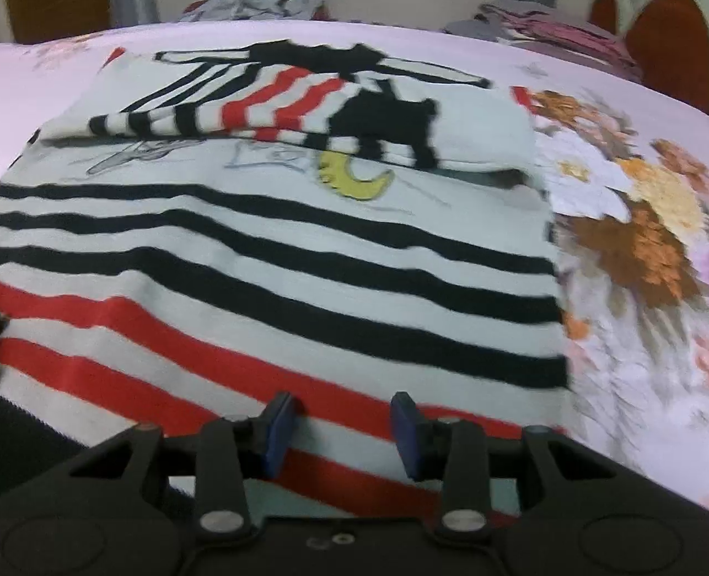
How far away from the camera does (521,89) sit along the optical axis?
14.05 inches

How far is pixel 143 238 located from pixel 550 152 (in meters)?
0.319

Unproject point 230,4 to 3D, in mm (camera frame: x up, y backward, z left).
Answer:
(984, -1114, 420)

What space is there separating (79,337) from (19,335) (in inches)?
1.67

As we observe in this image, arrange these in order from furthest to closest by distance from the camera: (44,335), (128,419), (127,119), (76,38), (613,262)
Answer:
(76,38), (127,119), (613,262), (44,335), (128,419)

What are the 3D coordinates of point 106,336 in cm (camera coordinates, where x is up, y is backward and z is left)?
(-1.9, -14.9, 10.4)

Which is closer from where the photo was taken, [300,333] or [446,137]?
[300,333]

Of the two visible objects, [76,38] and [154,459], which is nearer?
[154,459]

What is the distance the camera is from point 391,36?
491mm

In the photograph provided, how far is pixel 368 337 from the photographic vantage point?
0.576ft

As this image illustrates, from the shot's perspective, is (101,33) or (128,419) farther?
(101,33)

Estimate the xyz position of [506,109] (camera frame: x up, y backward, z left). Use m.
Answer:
(0.161, -0.326, -0.137)

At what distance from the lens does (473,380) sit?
6.46 inches

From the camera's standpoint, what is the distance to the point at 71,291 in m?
0.174

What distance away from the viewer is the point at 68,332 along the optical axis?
0.157 m

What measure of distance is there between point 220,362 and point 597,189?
302mm

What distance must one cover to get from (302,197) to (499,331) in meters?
0.134

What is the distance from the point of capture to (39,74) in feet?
1.360

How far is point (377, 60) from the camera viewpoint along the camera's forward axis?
0.399 meters

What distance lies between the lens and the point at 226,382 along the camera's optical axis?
156mm

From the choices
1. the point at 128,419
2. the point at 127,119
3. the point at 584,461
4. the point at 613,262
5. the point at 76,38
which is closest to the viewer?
the point at 584,461

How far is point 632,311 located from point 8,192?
45.5 cm

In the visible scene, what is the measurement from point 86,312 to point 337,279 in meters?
0.124
